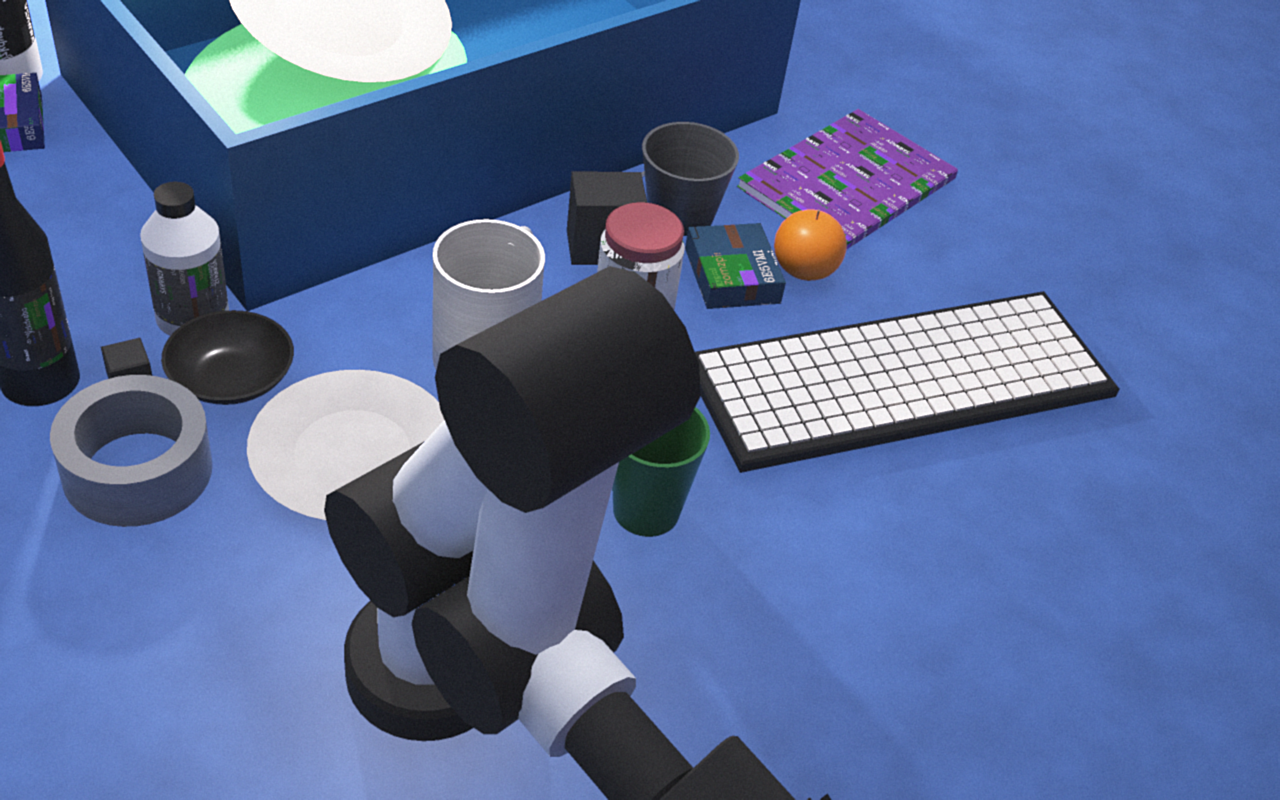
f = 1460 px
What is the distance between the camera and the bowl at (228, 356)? 1.19 metres.
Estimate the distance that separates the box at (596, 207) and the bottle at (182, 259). 0.35 metres.
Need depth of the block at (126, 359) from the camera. 1.14 metres.
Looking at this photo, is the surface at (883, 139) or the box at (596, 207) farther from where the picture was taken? The surface at (883, 139).
